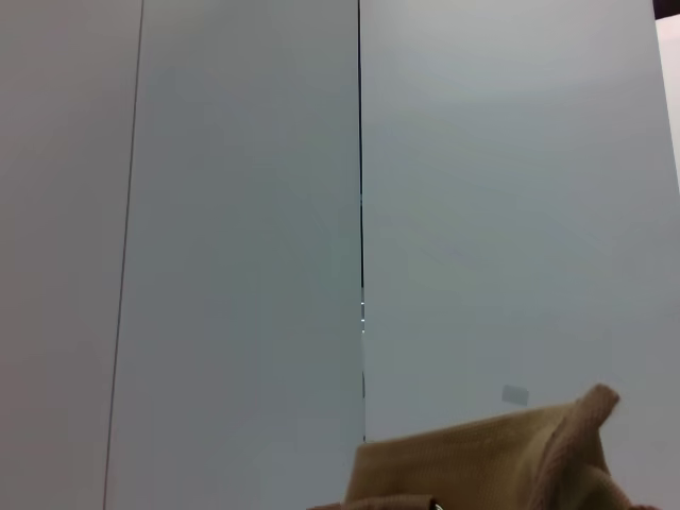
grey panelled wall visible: yes
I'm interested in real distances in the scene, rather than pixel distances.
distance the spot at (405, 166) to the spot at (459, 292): 20.7 cm
